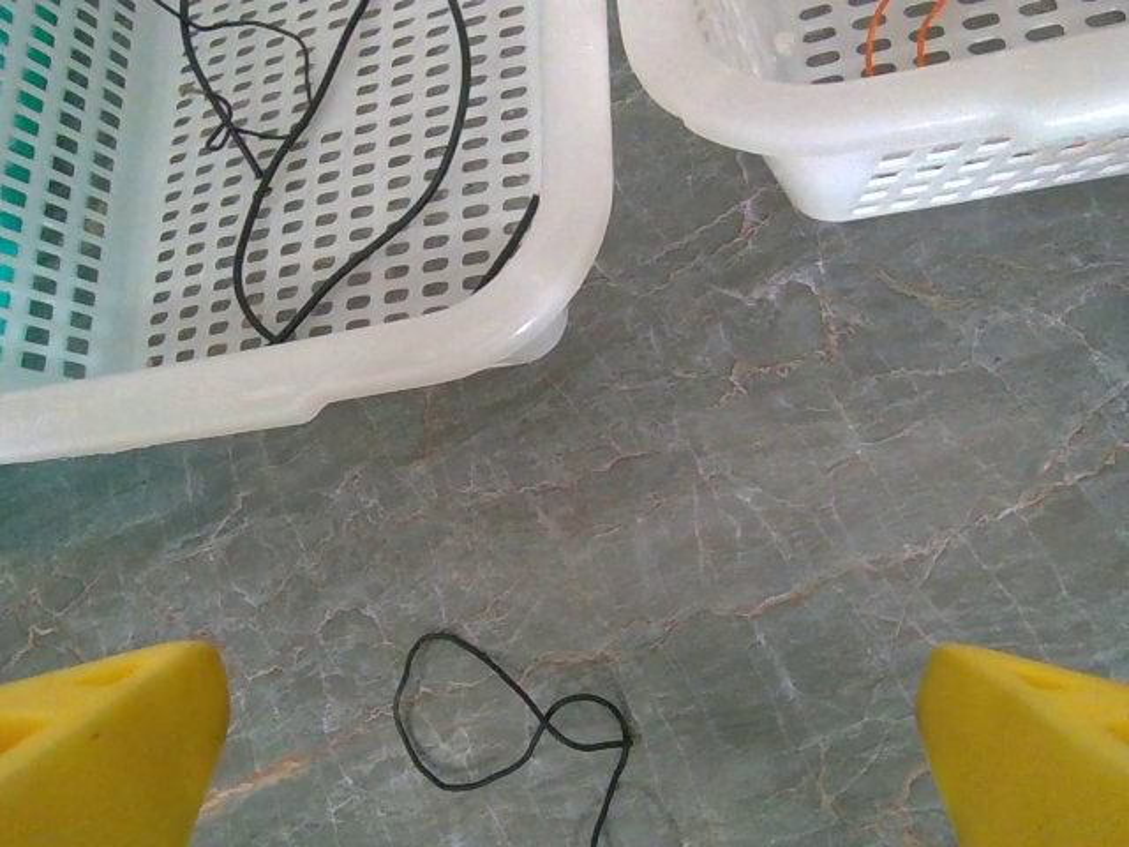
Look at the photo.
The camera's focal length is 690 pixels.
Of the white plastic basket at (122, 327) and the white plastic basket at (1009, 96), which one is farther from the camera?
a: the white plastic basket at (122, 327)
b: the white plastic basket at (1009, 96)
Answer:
a
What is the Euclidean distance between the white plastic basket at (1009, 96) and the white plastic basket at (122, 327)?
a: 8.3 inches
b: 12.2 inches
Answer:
b
